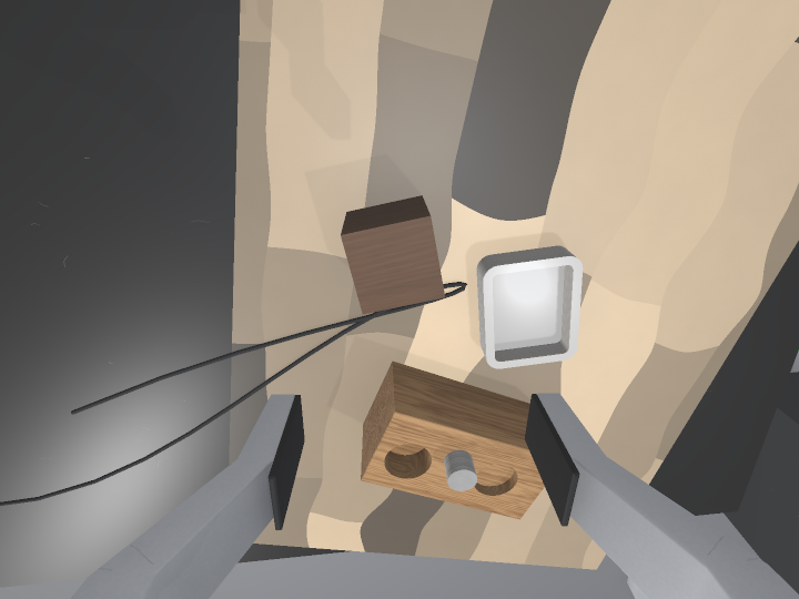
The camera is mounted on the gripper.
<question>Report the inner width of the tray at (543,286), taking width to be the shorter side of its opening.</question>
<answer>0.053 m</answer>
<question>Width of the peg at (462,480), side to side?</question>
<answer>0.020 m</answer>
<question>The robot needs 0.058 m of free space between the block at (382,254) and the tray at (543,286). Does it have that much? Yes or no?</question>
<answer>no</answer>
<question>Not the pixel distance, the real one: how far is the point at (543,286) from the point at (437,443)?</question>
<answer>0.129 m</answer>
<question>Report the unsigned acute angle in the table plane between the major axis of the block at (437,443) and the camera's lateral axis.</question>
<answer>22°</answer>
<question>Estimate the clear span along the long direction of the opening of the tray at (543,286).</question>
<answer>0.068 m</answer>
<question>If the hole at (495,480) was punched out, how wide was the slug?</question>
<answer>0.032 m</answer>
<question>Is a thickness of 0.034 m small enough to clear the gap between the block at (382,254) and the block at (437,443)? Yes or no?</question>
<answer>yes</answer>
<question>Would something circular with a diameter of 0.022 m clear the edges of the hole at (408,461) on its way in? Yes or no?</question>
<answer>yes</answer>
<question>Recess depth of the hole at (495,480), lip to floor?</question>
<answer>0.008 m</answer>
